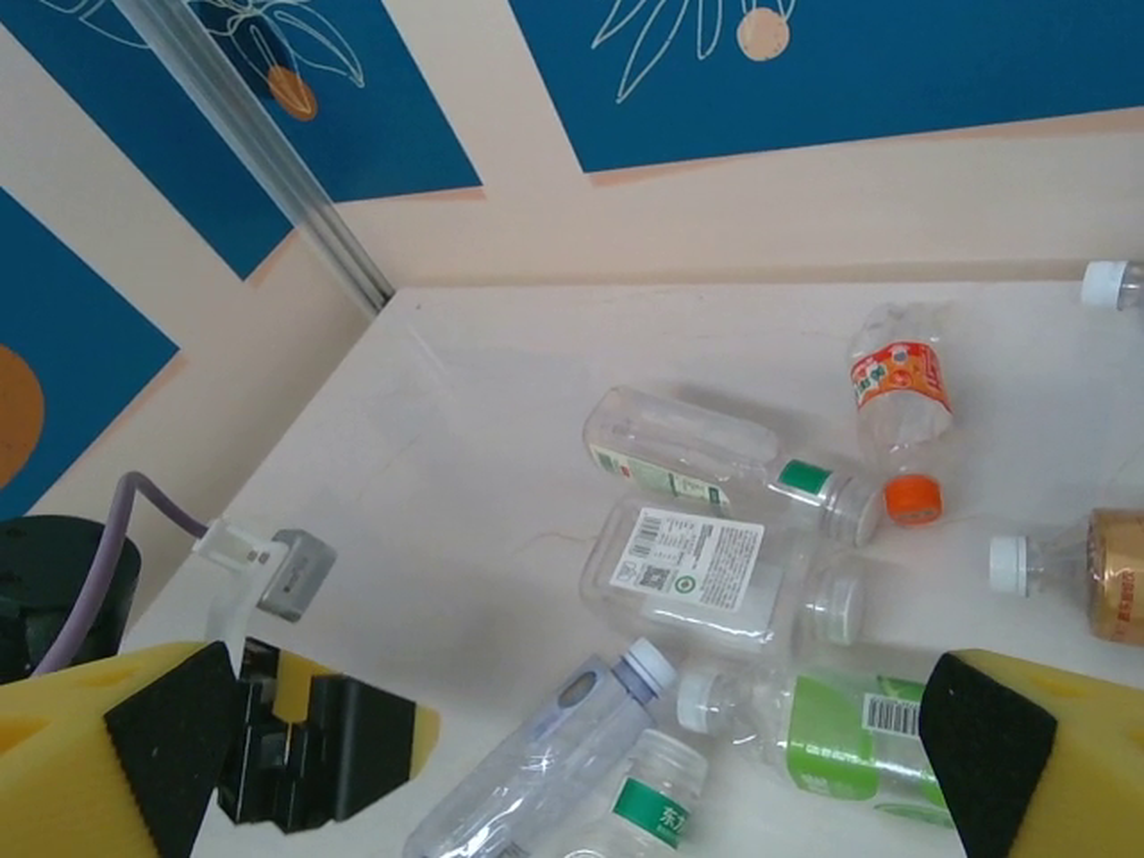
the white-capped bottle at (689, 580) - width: 7.9 centimeters
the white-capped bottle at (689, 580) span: 16.5 centimeters
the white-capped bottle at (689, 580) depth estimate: 42.1 centimeters
